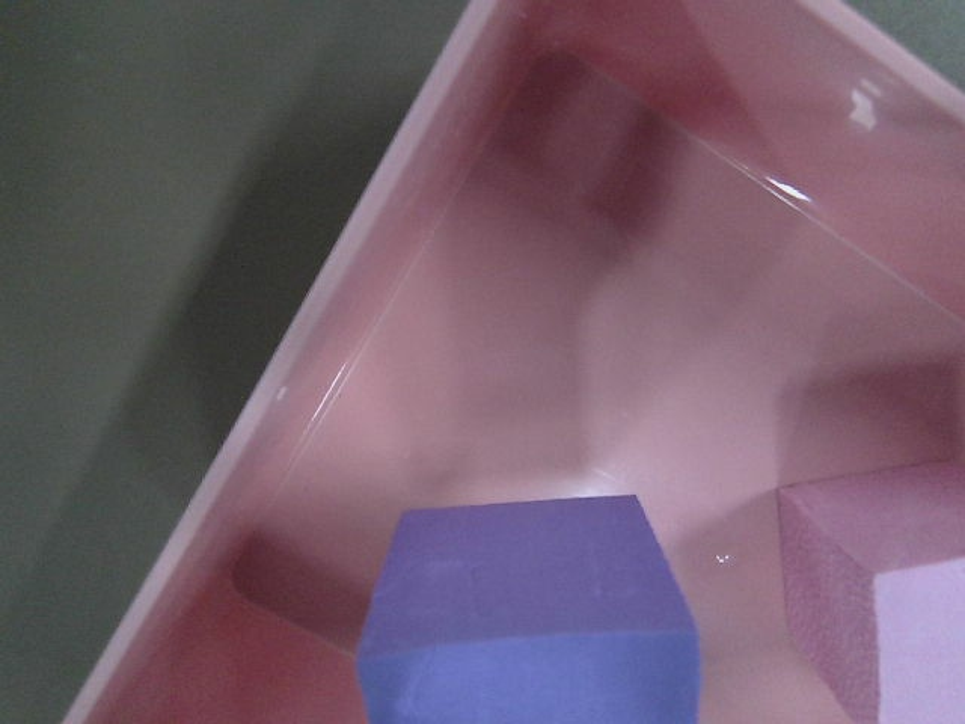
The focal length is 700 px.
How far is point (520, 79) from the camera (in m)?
0.218
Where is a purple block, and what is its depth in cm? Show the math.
Position in the image: (528, 610)
Endpoints: (370, 610), (688, 610)
Size in the image = 688 - 370 = 318 px
Real size ~ 5.6 cm
Distance from the camera = focal length * real size / size in the image = 700 * 5.6 / 318 = 12.3 cm
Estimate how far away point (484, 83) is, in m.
0.171
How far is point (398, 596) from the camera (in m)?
0.131
